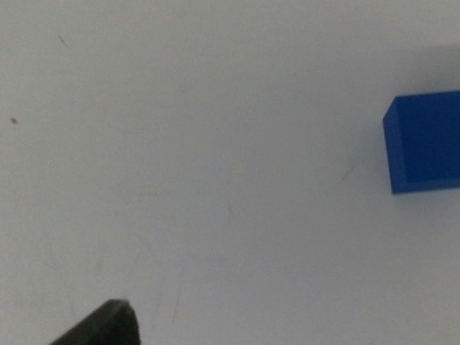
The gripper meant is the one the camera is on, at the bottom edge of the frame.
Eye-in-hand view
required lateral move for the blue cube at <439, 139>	Right.
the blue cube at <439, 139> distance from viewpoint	0.32 m.
